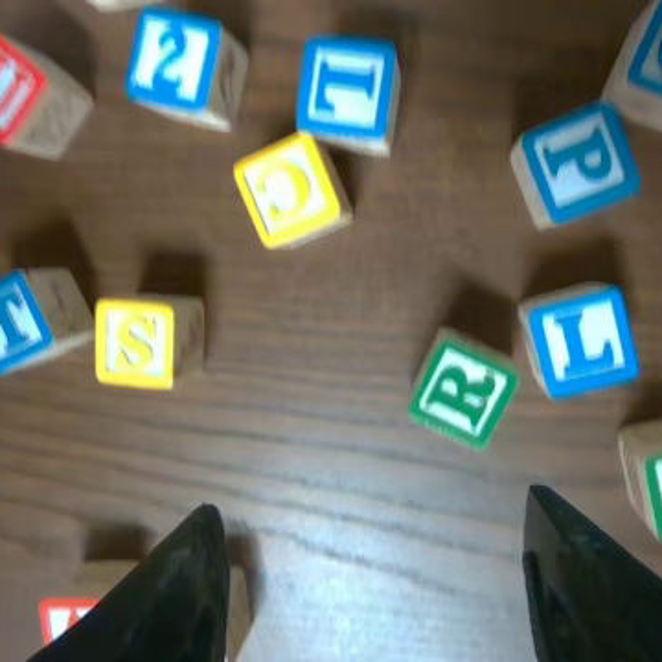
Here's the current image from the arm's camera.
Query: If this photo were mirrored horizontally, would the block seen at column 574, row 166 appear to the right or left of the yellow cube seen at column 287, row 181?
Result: left
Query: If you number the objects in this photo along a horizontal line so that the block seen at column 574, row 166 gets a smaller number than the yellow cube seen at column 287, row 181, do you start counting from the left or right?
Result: right
